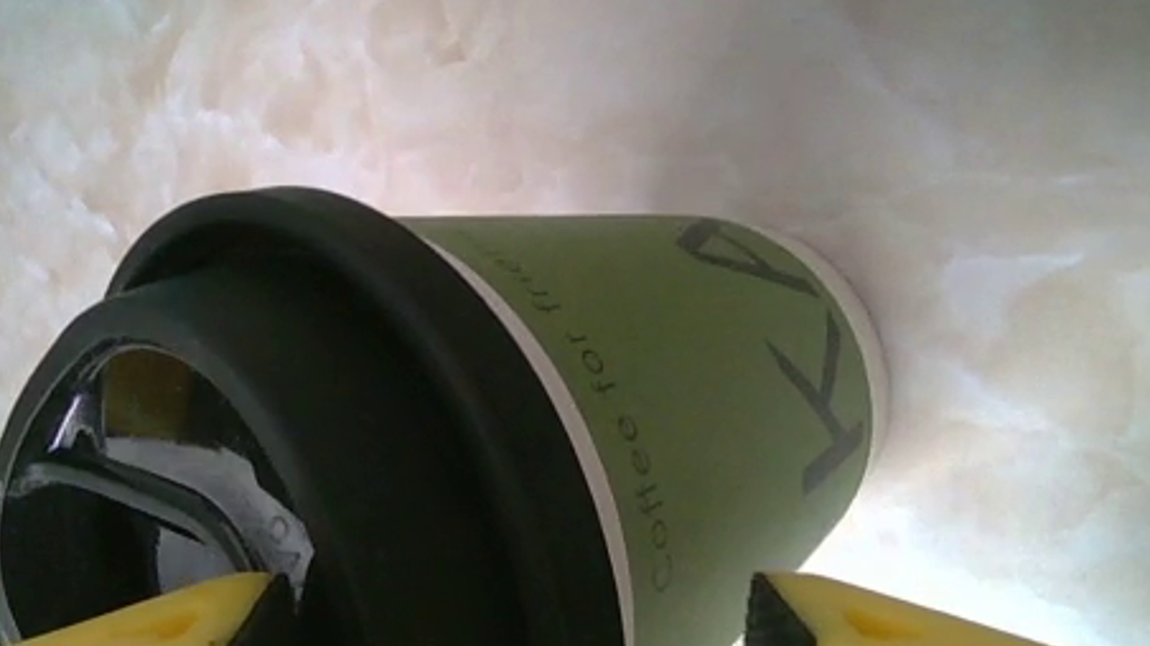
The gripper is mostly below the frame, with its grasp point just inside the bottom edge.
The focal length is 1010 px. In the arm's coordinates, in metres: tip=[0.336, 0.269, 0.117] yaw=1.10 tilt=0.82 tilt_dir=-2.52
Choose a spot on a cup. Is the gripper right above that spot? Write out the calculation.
Cup: at (466, 464)
Going straight down, the gripper lands at: (523, 622)
Gap right in the picture ≈ -0.003 m
Gap up in the picture ≈ 0.017 m
Picture right, in the arm's axes = (cos(yaw), sin(yaw)) = (cos(1.10), sin(1.10)) = (0.454, 0.891)
Picture up, in the arm's axes = (-sin(yaw), cos(yaw)) = (-0.891, 0.454)
Move = gap right · picture right + gap up · picture up = -0.003 · (0.454, 0.891) + 0.017 · (-0.891, 0.454) = (-0.017, 0.005) m
Target = tip + move = (0.336, 0.269) + (-0.017, 0.005) = (0.319, 0.274) m
Length of the move = √((-0.017)² + 0.005²) = 0.018 m
Lined up (within 0.02 m)? 0.018 < 0.02, so yes
